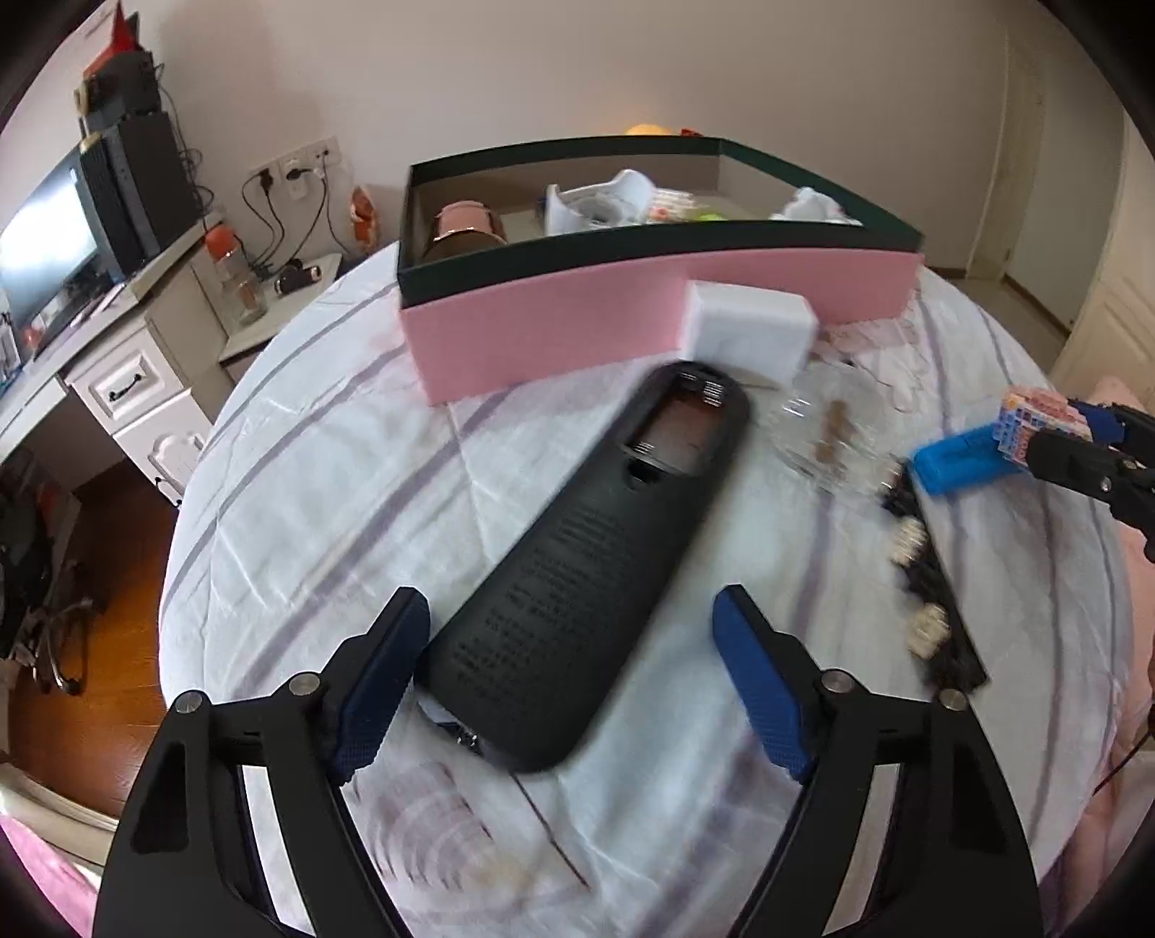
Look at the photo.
How wide is the black handset, for grasping purposes, in inches?
Answer: 1.6 inches
distance camera the pink box
Answer in inches.
Answer: 6.6 inches
For this image, determine the depth of the black handset. Answer in inches.
Answer: 4.5 inches
